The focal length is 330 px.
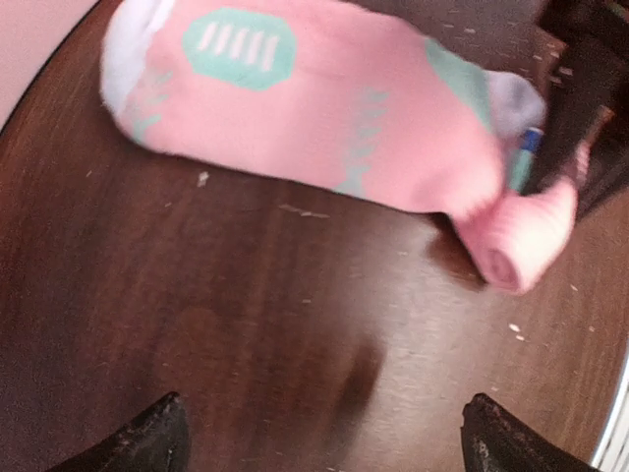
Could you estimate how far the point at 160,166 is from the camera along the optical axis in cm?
12.8

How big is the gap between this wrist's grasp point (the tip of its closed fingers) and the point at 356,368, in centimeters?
4.2

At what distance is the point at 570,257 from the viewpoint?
0.154m

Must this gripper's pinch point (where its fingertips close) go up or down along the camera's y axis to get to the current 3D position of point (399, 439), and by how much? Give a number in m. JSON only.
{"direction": "down", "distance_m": 0.036}

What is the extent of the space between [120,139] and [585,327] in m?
0.271

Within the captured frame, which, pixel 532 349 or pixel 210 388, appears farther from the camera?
pixel 532 349

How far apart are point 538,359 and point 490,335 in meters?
0.039

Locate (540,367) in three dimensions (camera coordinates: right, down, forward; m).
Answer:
(0.118, 0.066, 0.146)

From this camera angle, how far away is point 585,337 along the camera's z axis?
152 millimetres

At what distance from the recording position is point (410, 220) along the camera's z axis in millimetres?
141

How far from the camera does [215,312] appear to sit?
127 mm

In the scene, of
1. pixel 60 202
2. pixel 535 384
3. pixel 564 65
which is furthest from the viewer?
pixel 535 384

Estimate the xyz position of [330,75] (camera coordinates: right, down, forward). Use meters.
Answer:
(0.003, -0.075, 0.132)

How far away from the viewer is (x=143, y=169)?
0.127m

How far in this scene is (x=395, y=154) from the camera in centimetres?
13.6

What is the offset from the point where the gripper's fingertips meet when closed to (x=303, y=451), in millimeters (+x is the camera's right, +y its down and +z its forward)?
(-10, 38, 33)

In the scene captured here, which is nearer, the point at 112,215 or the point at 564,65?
the point at 564,65

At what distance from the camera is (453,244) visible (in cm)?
14.3

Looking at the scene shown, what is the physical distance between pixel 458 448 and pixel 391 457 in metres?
0.037

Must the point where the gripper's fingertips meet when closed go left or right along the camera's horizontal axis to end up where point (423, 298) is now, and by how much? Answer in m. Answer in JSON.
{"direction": "right", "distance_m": 0.043}

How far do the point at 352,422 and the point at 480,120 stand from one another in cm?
14.9

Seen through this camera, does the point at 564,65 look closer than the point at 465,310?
Yes

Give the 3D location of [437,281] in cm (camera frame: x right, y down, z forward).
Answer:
(5.1, 1.6, 14.1)

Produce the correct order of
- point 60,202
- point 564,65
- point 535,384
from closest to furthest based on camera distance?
1. point 564,65
2. point 60,202
3. point 535,384

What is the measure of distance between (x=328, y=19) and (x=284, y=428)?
186 mm

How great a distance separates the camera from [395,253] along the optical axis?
0.139 m

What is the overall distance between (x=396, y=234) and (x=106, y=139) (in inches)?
5.51
